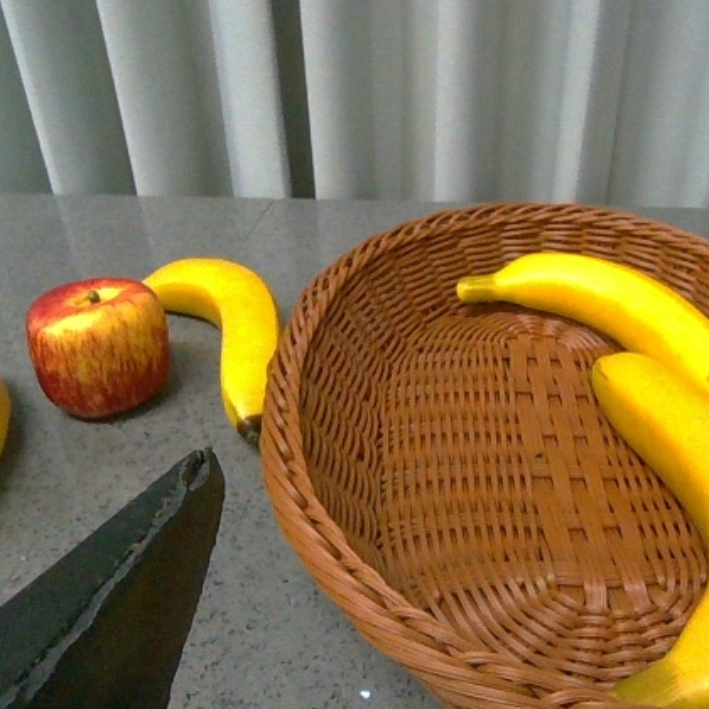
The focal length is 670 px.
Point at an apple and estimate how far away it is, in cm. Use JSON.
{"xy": [98, 330], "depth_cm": 33.2}
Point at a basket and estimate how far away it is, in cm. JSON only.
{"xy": [458, 493], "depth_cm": 29.4}
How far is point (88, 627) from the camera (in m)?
0.066
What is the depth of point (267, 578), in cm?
26.9
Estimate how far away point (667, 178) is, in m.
0.651
